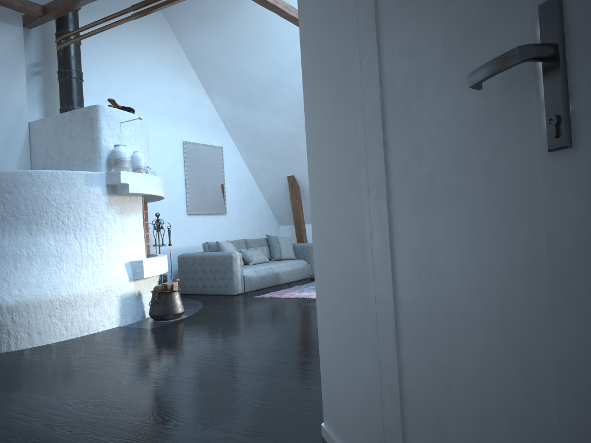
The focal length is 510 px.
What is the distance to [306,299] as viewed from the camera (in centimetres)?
633

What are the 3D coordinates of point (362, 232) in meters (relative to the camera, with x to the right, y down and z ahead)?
(0.21, 0.03, 1.60)

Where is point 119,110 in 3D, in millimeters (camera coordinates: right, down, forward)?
(-1914, -1210, 5574)

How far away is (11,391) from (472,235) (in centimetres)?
317

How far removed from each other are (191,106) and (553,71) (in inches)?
325

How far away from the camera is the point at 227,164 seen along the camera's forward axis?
9.23 meters

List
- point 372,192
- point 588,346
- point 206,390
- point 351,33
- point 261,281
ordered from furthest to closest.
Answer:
point 261,281 > point 206,390 > point 351,33 > point 372,192 > point 588,346

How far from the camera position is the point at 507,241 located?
2.87ft

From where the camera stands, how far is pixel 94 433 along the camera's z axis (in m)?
2.38

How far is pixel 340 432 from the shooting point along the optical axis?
76.9 inches

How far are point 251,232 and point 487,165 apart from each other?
8897 millimetres

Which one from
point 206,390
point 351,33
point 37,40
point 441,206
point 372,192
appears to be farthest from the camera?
point 37,40

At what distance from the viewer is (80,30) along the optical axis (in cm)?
573

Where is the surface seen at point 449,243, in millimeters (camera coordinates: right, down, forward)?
(321, 46, 1067)

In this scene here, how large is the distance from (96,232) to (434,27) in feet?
15.5

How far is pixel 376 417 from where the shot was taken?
1573mm

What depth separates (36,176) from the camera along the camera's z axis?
483 cm

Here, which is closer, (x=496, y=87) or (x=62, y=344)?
(x=496, y=87)

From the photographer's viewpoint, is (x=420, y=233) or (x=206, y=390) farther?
(x=206, y=390)

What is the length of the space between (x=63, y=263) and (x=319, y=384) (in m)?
3.06

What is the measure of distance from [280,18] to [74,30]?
291 centimetres

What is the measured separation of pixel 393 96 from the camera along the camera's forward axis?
1.30 metres

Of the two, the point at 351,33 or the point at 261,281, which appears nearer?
the point at 351,33
